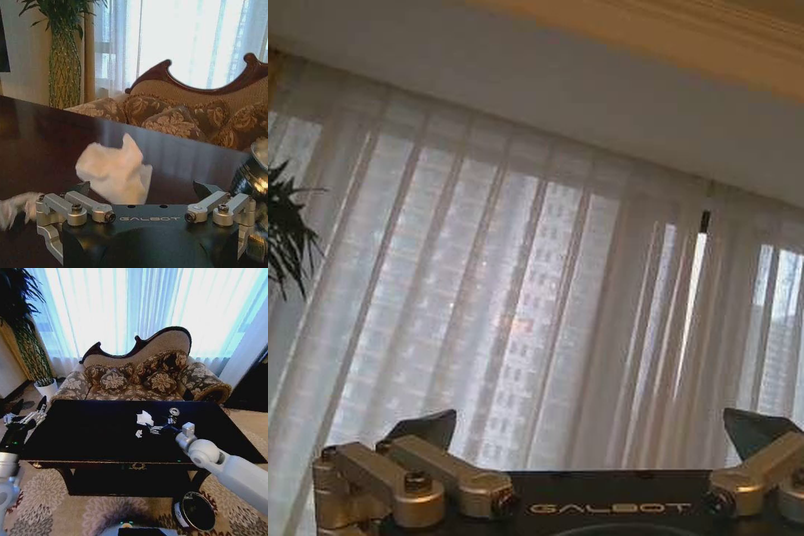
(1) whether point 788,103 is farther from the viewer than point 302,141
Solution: No
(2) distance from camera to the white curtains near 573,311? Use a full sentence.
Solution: Relative to the camera, the white curtains near 573,311 sits at a depth of 2.42 meters.
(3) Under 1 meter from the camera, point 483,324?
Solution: No
